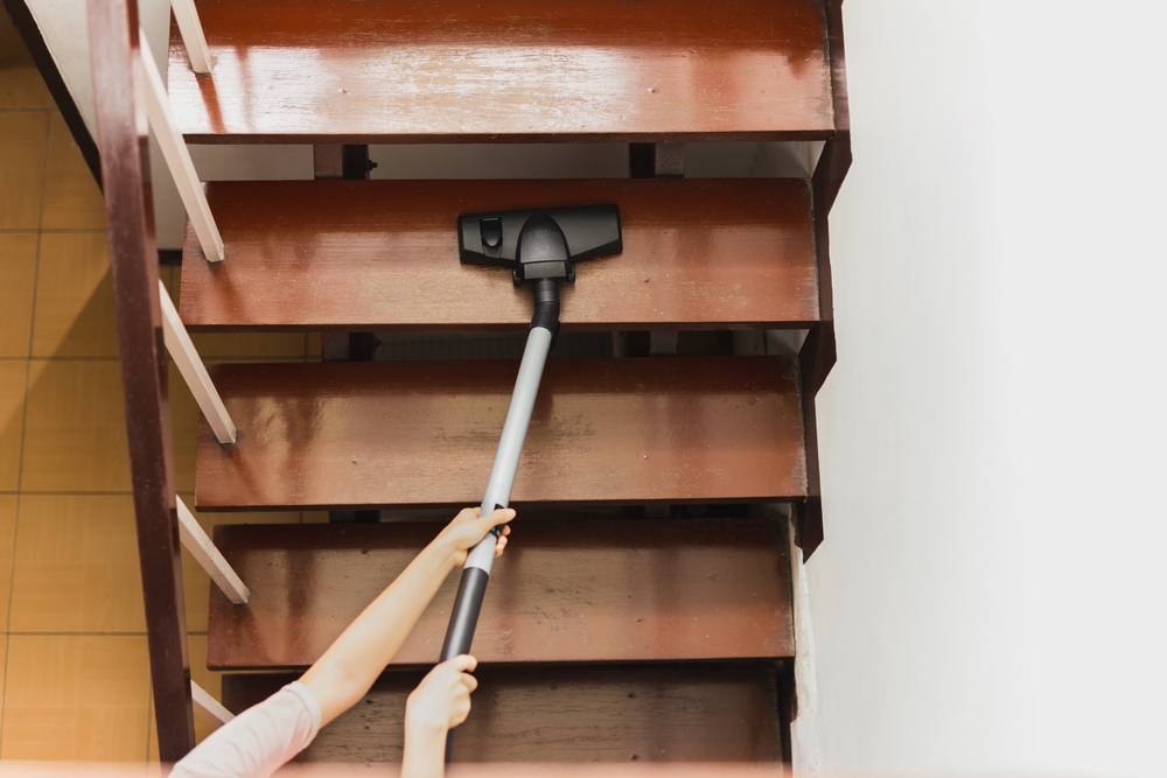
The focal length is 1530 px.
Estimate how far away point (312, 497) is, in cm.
250.9
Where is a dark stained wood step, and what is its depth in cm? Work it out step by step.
Pixel: (437, 291)
Opposite edges: (184, 258), (810, 253)
Apparent size = √((810 - 184)² + (258 - 253)²) = 626 px
Physical size ≈ 102.8 cm
Depth = focal length × physical size / apparent size = 1530 × 102.8 / 626 = 251.3 cm
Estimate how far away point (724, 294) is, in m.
2.51
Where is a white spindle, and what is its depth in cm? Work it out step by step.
Pixel: (179, 159)
Opposite edges: (139, 30), (216, 261)
Apparent size = √((216 - 139)² + (261 - 30)²) = 243 px
Physical size ≈ 34.5 cm
Depth = focal length × physical size / apparent size = 1530 × 34.5 / 243 = 217.2 cm
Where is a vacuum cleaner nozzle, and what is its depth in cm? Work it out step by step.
Pixel: (539, 239)
Opposite edges: (458, 244), (620, 235)
Apparent size = √((620 - 458)² + (244 - 235)²) = 162 px
Physical size ≈ 26.3 cm
Depth = focal length × physical size / apparent size = 1530 × 26.3 / 162 = 248.4 cm
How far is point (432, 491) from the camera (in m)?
2.52
